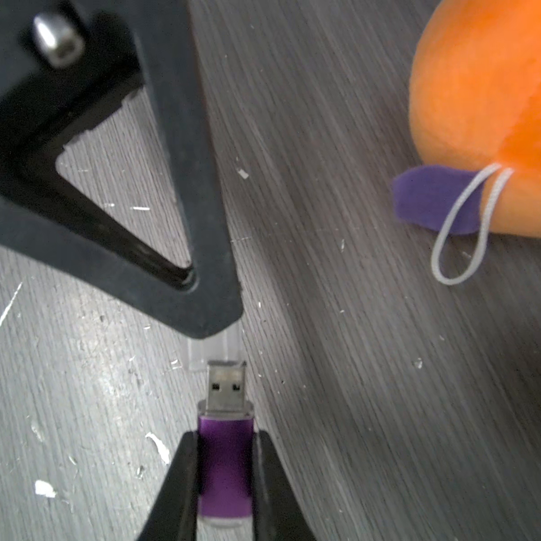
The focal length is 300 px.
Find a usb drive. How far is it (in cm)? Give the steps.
Position in the image: (224, 429)
Endpoints: (199, 443), (251, 443)
Size in the image = 251 − 199 = 52 px
Real size ≈ 1.5 cm
Distance from the camera = focal length × real size ÷ size in the image = 300 × 1.5 ÷ 52 = 8.7 cm
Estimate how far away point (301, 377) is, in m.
0.142
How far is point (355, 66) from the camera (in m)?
0.162
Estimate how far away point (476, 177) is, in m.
0.097
